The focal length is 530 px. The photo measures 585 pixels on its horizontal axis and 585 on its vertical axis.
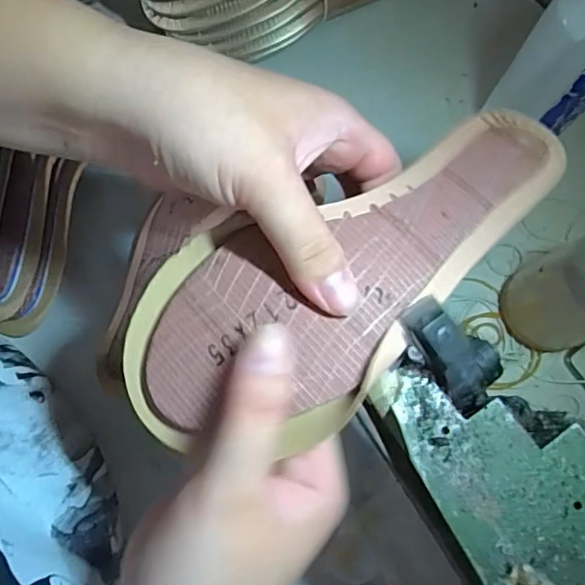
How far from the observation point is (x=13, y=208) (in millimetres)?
379

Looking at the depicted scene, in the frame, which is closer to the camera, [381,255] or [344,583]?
[381,255]

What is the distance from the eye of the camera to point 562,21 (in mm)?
300

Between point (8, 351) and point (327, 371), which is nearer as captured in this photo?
point (327, 371)

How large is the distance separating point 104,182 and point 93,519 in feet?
0.820

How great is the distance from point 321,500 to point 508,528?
70 mm

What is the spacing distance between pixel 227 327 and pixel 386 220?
0.078 m

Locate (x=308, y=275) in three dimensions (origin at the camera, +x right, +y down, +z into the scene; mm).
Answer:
(6, -6, 196)

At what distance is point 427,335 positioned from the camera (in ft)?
0.647

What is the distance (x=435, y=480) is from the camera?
7.92 inches

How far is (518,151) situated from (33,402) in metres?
0.309

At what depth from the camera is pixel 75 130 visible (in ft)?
0.661

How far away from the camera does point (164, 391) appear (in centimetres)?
21.6

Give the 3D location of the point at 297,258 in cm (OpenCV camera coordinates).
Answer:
(0.2, -1.2, 19.4)

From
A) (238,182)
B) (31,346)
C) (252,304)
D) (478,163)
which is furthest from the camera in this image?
(31,346)

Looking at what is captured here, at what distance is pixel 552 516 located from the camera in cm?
19.8

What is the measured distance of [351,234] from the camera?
21.5 centimetres

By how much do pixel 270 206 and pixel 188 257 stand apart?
0.054 meters

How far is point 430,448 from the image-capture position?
0.204 m

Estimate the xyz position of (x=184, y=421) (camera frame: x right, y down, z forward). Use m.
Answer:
(-0.044, 0.052, 0.213)

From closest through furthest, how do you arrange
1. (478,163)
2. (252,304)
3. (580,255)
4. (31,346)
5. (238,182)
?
1. (238,182)
2. (252,304)
3. (478,163)
4. (580,255)
5. (31,346)

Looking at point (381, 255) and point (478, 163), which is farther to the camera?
point (478, 163)

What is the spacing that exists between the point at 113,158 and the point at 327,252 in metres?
0.094
